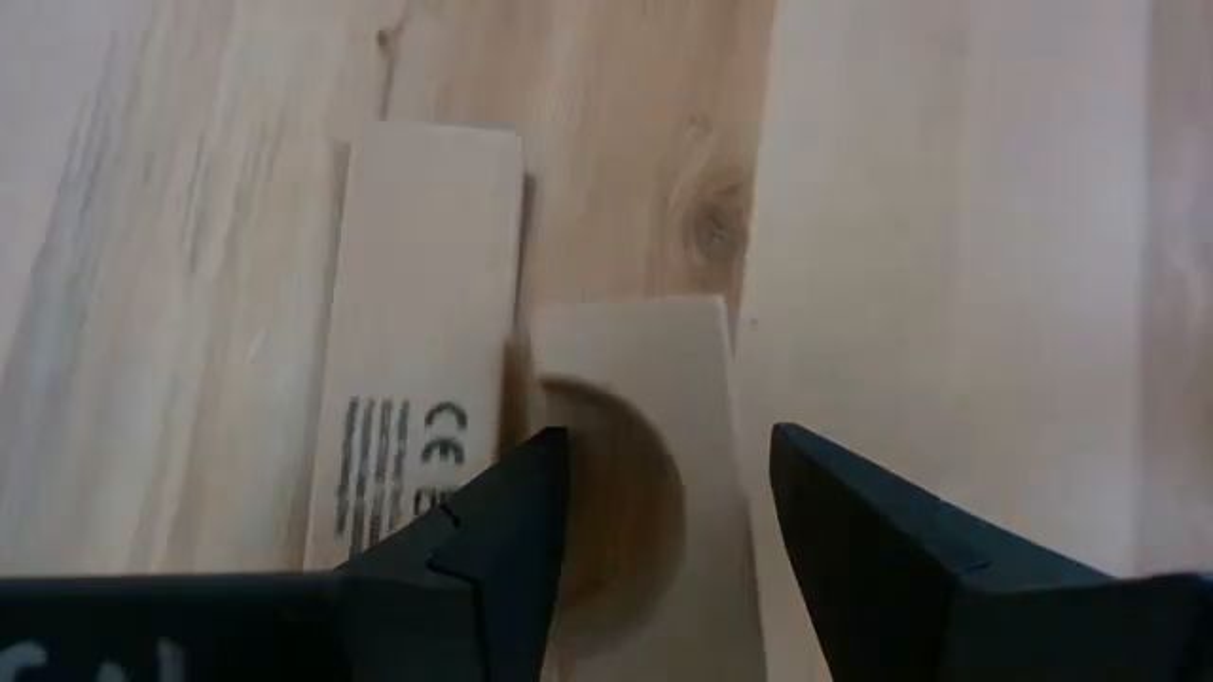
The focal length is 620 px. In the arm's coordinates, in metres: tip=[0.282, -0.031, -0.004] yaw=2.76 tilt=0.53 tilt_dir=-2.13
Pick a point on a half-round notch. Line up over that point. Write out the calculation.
Half-round notch: at (622, 489)
Where the gripper would land: (669, 454)
Offset right in the picture ~ -0.009 m
Offset up in the picture ~ -0.006 m
Picture right, in the arm's axes = (cos(yaw), sin(yaw)) = (cos(2.76), sin(2.76)) = (-0.928, 0.372)
Picture up, in the arm's axes = (-sin(yaw), cos(yaw)) = (-0.372, -0.928)
Move = offset right * picture right + offset up * picture up = -0.009 * (-0.928, 0.372) + (-0.006) * (-0.372, -0.928) = (0.011, 0.002) m
Goal = tip + move = (0.282, -0.031) + (0.011, 0.002) = (0.293, -0.029) m
Distance to move = sqrt(0.011**2 + 0.002**2) = 0.011 m
Lined up before moving (within 0.02 m)? 0.011 < 0.02, so yes
